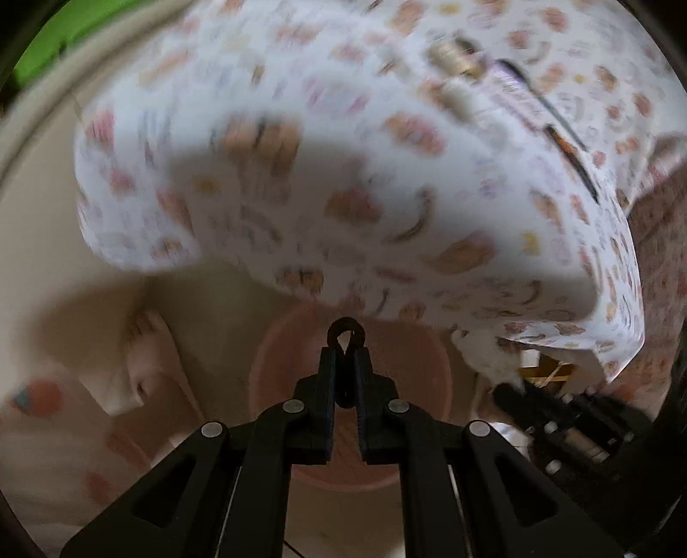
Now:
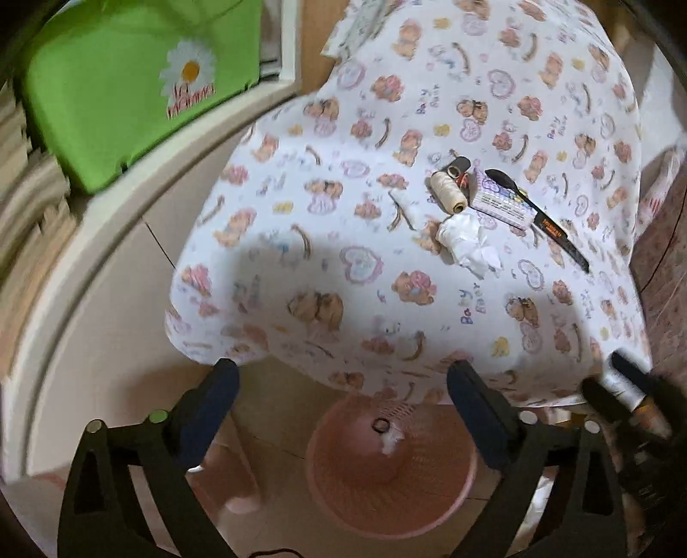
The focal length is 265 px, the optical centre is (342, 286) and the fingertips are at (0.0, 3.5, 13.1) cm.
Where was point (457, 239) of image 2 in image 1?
[470, 93]
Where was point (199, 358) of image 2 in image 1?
[122, 262]
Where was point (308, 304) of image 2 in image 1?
[244, 132]
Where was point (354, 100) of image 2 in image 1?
out of view
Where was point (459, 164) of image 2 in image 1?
[468, 40]
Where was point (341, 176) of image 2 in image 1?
[316, 27]
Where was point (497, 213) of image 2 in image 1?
[508, 101]
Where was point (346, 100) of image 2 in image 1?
out of view
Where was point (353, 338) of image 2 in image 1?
[314, 188]
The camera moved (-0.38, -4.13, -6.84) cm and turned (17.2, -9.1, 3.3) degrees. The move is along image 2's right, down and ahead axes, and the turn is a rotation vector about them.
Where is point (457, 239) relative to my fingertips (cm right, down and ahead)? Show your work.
Match in image 1: (470, 93)
Lens distortion: too large to triangulate
Depth by eye ≈ 19.6 cm
Right of the camera ≈ 9.3 cm
Down from the camera ≈ -3.8 cm
Offset = (right, down, depth) - fingertips = (9.3, -3.8, 19.6) - (0.0, 3.5, 13.1) = (9.3, -7.3, 6.5) cm
Would closing now pinch that exact spot? no
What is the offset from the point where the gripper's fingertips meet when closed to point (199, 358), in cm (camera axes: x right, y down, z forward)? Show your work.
Match in image 1: (122, 262)
Lens distortion: too large to triangulate
Depth by eye ≈ 28.5 cm
Right of the camera ≈ -17.6 cm
Down from the camera ≈ 8.9 cm
Offset = (right, down, depth) - fingertips = (-17.6, 8.9, 28.5) - (0.0, 3.5, 13.1) = (-17.6, 5.4, 15.4) cm
Would closing now pinch that exact spot? no
